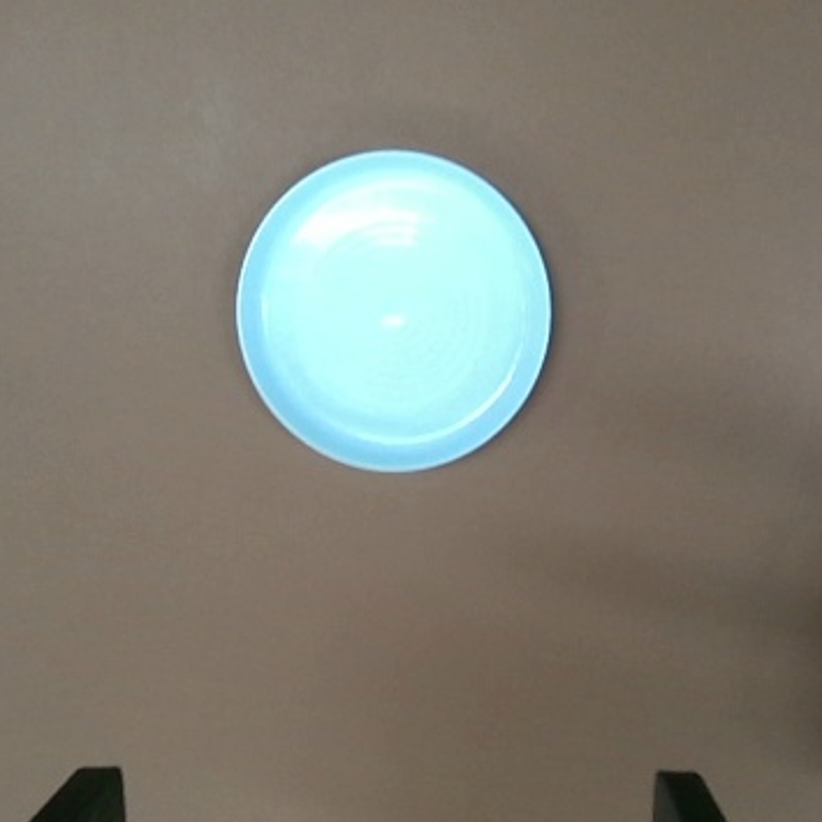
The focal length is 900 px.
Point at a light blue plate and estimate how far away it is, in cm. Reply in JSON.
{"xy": [394, 297], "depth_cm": 53.8}
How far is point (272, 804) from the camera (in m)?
0.621
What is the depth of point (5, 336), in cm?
56.1
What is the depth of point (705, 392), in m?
0.546
